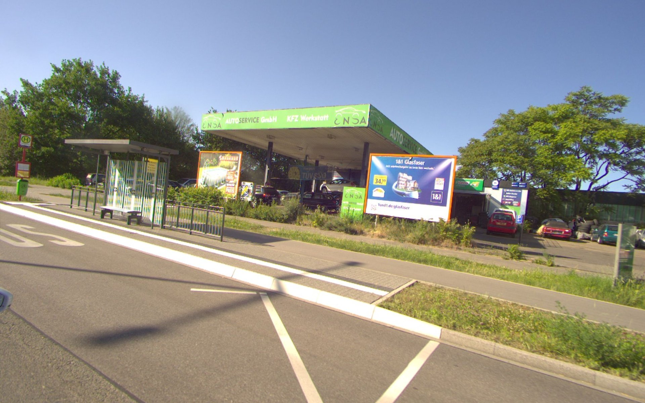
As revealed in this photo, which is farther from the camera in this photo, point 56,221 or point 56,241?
point 56,221

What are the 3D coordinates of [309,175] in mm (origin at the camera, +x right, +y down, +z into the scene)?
(-984, -2353, 23308)

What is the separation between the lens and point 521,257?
11.8m

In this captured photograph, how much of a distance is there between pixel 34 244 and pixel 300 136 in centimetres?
1594

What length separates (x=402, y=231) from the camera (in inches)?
569

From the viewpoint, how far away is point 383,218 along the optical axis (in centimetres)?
1535

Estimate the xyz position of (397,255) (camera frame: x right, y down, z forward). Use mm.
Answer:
(2191, 1295, 9885)

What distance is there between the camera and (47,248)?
7.24m

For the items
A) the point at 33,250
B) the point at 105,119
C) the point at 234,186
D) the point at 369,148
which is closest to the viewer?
the point at 33,250

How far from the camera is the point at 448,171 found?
13.8 metres

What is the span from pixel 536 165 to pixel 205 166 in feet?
103

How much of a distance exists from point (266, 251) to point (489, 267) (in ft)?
21.6

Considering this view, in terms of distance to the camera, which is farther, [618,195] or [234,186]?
[618,195]

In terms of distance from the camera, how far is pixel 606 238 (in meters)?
22.5

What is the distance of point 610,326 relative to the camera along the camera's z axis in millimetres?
5363

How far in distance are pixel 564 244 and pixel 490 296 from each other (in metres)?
17.5

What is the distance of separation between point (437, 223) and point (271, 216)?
8252 mm

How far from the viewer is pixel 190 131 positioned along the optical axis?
48477 millimetres

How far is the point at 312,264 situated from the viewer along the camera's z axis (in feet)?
25.7

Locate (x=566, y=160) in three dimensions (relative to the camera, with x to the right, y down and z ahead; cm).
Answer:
(2356, -466, 3219)

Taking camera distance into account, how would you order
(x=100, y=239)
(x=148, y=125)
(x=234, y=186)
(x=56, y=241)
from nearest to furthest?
1. (x=56, y=241)
2. (x=100, y=239)
3. (x=234, y=186)
4. (x=148, y=125)

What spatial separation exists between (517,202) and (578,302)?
82.4 feet

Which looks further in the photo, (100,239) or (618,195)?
(618,195)
